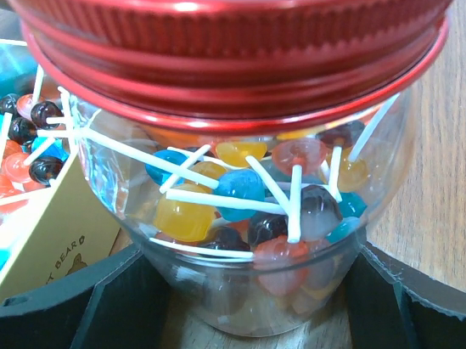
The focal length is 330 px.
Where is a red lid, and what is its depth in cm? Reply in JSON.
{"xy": [189, 47], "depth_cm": 4.2}
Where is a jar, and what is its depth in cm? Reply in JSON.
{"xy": [244, 136], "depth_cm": 5.2}
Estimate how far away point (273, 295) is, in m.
0.09
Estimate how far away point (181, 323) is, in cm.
13.3
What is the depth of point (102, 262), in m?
0.10
